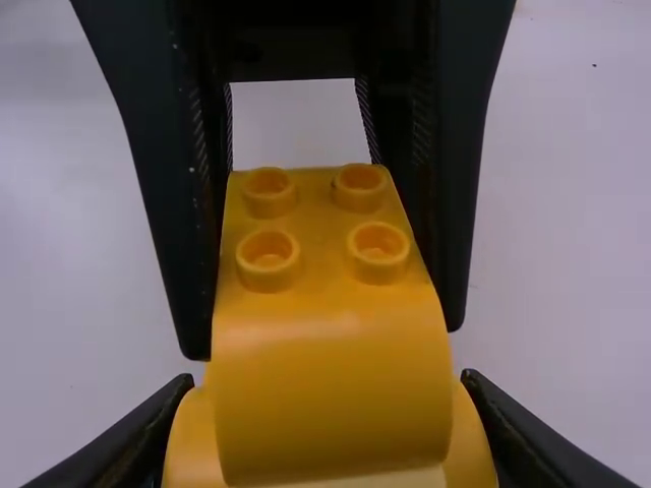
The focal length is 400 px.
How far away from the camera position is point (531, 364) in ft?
0.369

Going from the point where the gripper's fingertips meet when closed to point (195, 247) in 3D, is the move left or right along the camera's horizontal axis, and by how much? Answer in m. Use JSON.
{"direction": "left", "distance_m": 0.020}

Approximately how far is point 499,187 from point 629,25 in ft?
0.948

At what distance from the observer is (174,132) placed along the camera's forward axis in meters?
0.054

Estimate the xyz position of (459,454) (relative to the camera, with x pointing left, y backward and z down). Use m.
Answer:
(-0.022, -0.067, 0.035)

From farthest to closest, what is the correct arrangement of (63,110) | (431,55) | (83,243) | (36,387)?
1. (63,110)
2. (83,243)
3. (36,387)
4. (431,55)

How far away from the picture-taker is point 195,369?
11.0cm

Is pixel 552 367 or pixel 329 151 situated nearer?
pixel 552 367

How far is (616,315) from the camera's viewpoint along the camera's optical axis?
125 mm

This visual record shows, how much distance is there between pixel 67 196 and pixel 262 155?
84 mm

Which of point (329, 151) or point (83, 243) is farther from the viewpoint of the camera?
point (329, 151)

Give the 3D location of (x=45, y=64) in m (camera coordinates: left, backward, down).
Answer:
(0.188, -0.264, -0.123)

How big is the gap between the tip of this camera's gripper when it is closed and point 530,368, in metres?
0.059

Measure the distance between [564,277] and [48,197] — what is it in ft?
0.660

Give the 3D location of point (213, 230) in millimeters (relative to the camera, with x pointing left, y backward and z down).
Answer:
(18, -62, -3)

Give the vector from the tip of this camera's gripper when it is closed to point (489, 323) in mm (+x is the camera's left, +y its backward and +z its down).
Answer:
(-49, -27, -12)

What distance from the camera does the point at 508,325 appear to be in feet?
0.400

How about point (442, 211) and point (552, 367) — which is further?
point (552, 367)

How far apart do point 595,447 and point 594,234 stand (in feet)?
0.280

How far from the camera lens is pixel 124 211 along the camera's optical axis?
0.518ft

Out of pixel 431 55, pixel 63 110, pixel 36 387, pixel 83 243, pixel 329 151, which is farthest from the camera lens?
pixel 63 110

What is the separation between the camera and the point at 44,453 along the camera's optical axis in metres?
0.094

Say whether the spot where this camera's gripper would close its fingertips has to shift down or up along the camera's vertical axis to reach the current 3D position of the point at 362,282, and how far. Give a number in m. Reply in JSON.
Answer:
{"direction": "up", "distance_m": 0.030}

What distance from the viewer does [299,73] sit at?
0.372 ft

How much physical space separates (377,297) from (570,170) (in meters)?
0.167

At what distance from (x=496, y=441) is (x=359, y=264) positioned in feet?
0.142

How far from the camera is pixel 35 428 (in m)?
0.099
